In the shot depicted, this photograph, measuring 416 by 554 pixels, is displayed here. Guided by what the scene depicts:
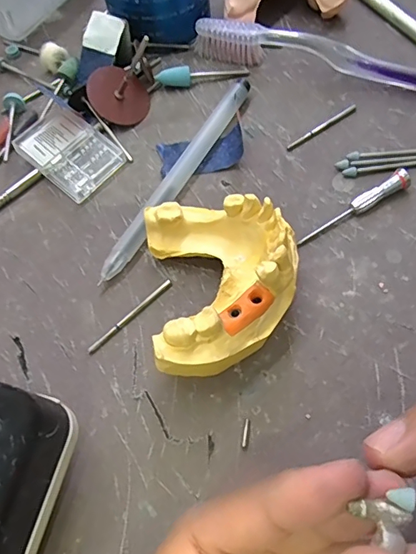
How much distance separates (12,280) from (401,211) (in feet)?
0.58

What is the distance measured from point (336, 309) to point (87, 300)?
105mm

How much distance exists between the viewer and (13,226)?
8.79 inches

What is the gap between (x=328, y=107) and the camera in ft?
0.79

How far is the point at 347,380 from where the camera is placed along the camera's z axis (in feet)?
0.59

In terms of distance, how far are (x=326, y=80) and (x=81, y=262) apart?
0.16 metres

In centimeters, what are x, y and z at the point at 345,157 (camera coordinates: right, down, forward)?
(6.6, -5.7, 22.4)

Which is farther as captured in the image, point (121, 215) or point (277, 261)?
point (121, 215)

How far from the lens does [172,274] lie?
0.21 metres

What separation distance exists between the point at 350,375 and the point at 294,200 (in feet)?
0.27

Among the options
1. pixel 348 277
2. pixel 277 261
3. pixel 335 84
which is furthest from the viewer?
pixel 335 84

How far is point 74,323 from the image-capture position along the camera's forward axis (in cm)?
19.9

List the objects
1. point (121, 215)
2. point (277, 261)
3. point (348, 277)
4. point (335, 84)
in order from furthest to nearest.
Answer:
point (335, 84), point (121, 215), point (348, 277), point (277, 261)

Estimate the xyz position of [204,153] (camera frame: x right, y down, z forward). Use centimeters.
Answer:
(-0.2, -6.1, 23.2)

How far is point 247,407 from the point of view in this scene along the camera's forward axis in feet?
0.58

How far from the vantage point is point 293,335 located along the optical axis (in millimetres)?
189

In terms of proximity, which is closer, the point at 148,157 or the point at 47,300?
the point at 47,300

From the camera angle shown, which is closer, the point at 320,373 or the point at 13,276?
the point at 320,373

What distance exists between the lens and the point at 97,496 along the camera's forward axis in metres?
0.17

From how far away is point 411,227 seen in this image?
207 millimetres

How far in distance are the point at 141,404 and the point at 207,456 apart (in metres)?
0.03

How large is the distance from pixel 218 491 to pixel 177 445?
21mm

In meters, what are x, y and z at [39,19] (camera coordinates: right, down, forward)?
(-0.102, -0.156, 0.286)
